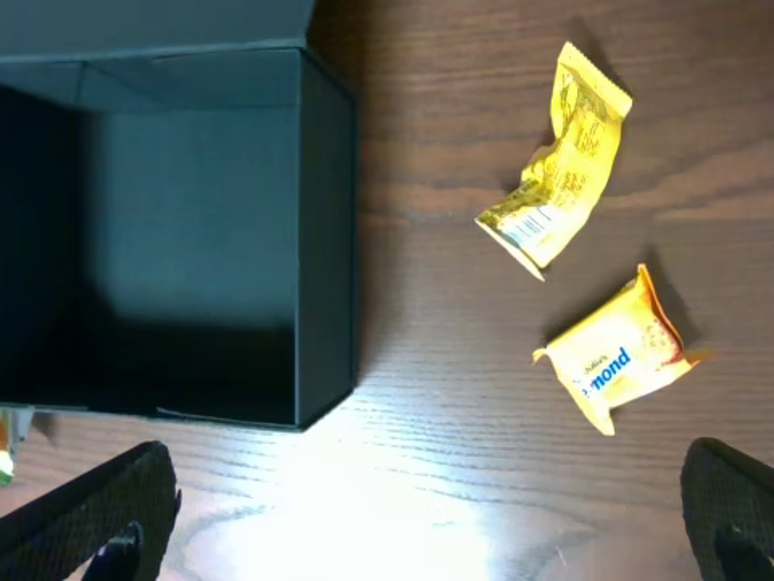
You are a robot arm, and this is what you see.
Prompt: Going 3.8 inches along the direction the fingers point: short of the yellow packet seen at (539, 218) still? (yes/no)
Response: Yes.

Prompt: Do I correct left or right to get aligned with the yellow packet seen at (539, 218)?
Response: Right.

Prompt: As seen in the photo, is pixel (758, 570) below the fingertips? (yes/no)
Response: Yes.

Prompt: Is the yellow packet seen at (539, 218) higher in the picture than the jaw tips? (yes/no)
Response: Yes.

